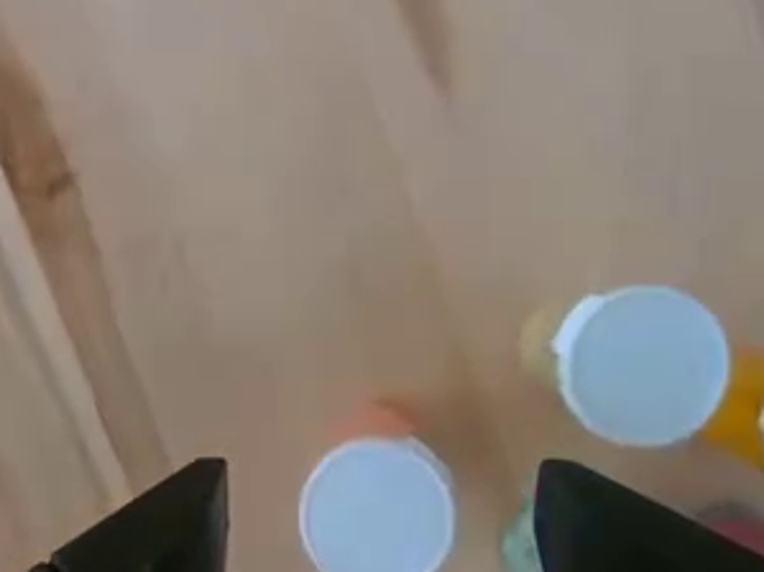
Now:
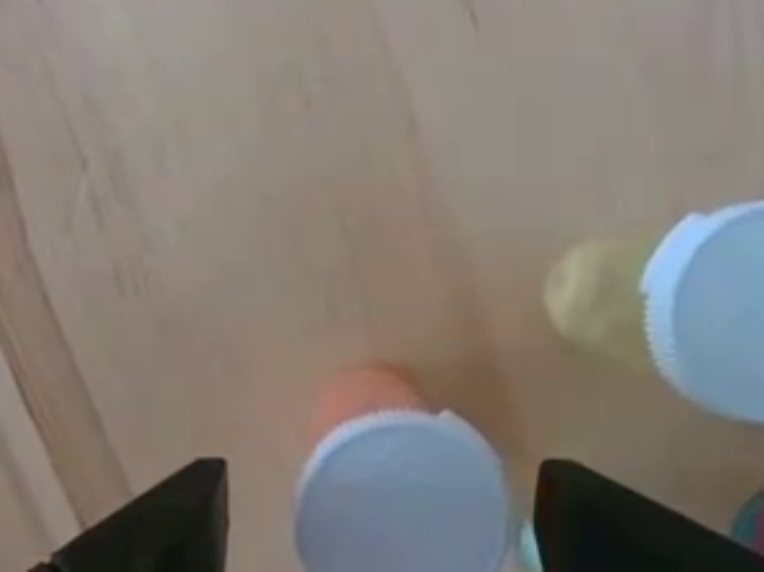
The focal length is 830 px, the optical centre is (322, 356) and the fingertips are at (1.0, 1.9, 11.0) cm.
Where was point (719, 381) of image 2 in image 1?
[609, 417]
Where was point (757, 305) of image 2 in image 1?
[632, 363]
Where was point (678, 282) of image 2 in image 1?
[573, 346]
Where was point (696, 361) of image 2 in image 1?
[591, 403]
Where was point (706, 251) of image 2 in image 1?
[592, 324]
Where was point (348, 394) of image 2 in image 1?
[353, 422]
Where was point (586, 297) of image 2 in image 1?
[536, 351]
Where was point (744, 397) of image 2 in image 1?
[629, 429]
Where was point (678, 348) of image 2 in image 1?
[577, 393]
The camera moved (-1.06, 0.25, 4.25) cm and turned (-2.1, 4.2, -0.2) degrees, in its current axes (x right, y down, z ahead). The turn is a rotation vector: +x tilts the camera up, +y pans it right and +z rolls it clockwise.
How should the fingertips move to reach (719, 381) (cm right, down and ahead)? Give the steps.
Match in image 1: (609, 417)
Lens distortion: small
With the camera's turn undone = (609, 417) rotated by (2.1, -4.2, 0.2) degrees = (542, 386)
Disparity in x = 542 - 719 = -177 px
Pixels from centre = 542 - 322 = 220 px
Depth = (focal length * move right - pixels from centre * move ahead) / disparity = (830 * (-1.06) - 220 * 4.25) / (-177) = (-879.8 - 935) / (-177) = -1814.8 / (-177) = 10.3 cm
Right of the camera = (x - centre x) * depth / focal length = (719 - 322) * 10.3 / 830 = 4.9 cm
Down from the camera = (y - centre y) * depth / focal length = (381 - 356) * 10.3 / 830 = 0.3 cm
Offset = (right, down, depth) - fingertips = (4.9, 0.3, 10.3) - (1.0, 1.9, 11.0) = (3.9, -1.6, -0.7) cm
Is that point where the fingertips would close? maybe
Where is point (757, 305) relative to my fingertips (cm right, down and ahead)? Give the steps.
Match in image 1: (632, 363)
Lens distortion: small
With the camera's turn undone = (632, 363) rotated by (2.1, -4.2, 0.2) degrees = (565, 334)
Disparity in x = 565 - 757 = -192 px
Pixels from centre = 565 - 322 = 243 px
Depth = (focal length * move right - pixels from centre * move ahead) / disparity = (830 * (-1.06) - 243 * 4.25) / (-192) = (-879.8 - 1032.75) / (-192) = -1912.55 / (-192) = 10.0 cm
Right of the camera = (x - centre x) * depth / focal length = (757 - 322) * 10.0 / 830 = 5.2 cm
Down from the camera = (y - centre y) * depth / focal length = (305 - 356) * 10.0 / 830 = -0.6 cm
Offset = (right, down, depth) - fingertips = (5.2, -0.6, 10.0) - (1.0, 1.9, 11.0) = (4.2, -2.5, -1.0) cm
Is that point where the fingertips would close? no
